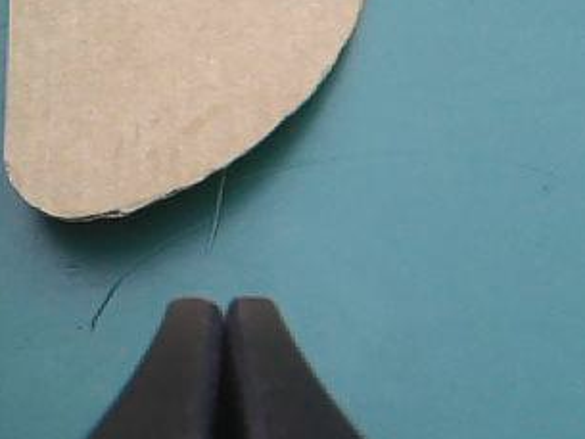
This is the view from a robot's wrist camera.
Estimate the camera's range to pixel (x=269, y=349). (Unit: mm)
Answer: 105
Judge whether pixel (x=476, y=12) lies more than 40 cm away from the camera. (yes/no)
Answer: no
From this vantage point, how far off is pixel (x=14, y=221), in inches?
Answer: 8.3
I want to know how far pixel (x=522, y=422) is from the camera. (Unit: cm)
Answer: 21.3
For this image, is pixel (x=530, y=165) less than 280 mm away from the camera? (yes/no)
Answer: yes
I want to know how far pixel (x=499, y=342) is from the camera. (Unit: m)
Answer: 0.216
